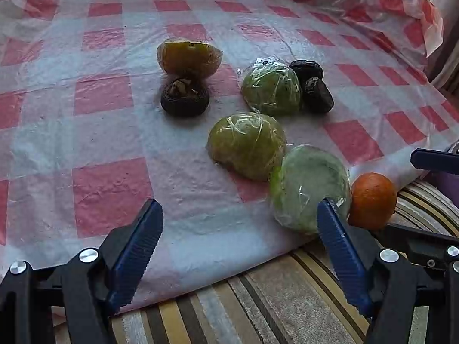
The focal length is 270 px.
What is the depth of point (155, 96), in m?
0.23
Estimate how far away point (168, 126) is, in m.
0.21
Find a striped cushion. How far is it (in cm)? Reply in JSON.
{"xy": [274, 335], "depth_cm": 10.5}
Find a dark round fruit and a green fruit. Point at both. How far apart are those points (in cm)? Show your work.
Dark round fruit: pixel (183, 98), depth ≈ 21.4 cm
Green fruit: pixel (248, 142), depth ≈ 18.9 cm
Gap in the image plane ≈ 6.4 cm
Depth gap = 21.4 - 18.9 = 2.5 cm
Straight-line distance = √(gap in the image plane² + depth gap²) = √(6.4² + 2.5²) = 6.9 cm
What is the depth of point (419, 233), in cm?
11.5
